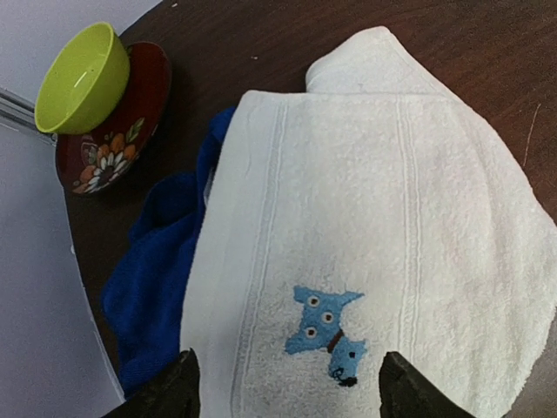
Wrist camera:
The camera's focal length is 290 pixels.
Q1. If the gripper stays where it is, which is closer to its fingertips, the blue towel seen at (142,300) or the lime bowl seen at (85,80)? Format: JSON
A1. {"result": "blue towel"}

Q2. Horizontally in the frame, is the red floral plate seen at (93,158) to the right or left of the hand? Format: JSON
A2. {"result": "left"}

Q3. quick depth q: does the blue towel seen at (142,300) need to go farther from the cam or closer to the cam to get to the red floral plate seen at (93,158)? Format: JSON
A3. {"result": "farther"}

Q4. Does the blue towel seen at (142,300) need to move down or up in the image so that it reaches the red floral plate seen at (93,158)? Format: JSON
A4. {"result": "up"}

